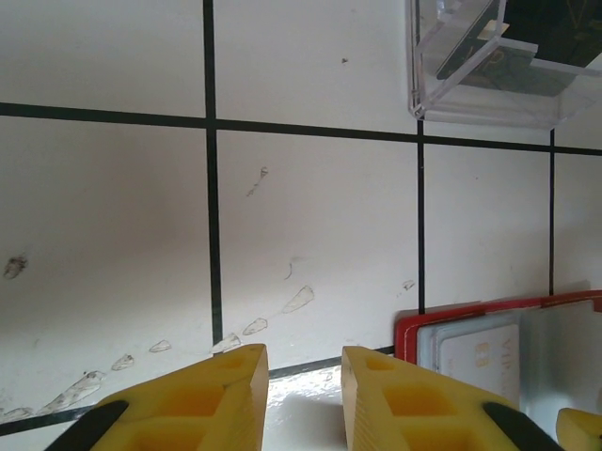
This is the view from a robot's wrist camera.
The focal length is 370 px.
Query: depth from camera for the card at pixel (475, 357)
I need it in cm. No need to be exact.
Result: Approx. 18 cm.
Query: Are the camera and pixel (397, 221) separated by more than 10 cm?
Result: Yes.
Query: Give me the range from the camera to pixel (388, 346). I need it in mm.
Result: Approx. 174 mm.
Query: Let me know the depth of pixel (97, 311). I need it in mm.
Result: Approx. 126 mm.
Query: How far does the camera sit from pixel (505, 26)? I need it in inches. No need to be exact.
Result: Approx. 6 in.
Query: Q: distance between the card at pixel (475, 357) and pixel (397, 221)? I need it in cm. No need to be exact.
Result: Approx. 8 cm.
